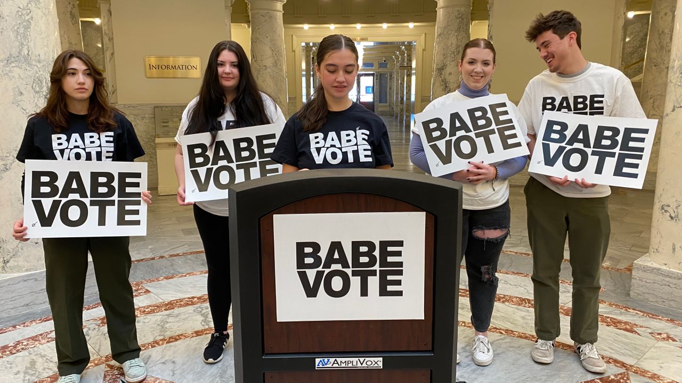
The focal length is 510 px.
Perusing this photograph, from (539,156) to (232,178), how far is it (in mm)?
1625

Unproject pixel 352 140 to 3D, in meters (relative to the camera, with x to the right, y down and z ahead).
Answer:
(0.05, -0.23, 2.30)

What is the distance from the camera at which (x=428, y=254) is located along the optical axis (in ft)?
3.93

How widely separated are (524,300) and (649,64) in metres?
6.84

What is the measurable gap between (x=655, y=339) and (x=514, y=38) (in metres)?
6.16

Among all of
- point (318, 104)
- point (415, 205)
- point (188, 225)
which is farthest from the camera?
point (188, 225)

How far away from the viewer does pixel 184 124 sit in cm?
278

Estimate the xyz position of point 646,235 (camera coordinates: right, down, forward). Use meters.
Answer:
(3.43, 0.50, 5.75)

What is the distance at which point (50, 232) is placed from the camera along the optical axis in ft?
8.02

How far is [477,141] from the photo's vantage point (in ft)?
8.51

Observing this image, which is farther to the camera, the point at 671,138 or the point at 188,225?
the point at 188,225

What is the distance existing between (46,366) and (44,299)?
913mm

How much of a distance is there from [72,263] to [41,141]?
2.08 feet

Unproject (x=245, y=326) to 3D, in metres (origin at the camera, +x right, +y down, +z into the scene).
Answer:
(-0.22, 0.31, 1.18)

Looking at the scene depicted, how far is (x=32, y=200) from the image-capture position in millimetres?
2436

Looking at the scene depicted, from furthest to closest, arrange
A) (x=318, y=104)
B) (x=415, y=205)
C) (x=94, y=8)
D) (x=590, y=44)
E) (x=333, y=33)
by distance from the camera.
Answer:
(x=333, y=33) > (x=94, y=8) > (x=590, y=44) > (x=318, y=104) > (x=415, y=205)

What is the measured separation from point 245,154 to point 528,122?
1589 mm

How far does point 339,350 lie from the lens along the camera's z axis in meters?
1.23

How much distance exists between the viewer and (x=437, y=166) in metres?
2.59

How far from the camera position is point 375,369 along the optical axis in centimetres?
122

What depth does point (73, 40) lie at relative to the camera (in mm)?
10703

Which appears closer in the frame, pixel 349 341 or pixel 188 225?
pixel 349 341
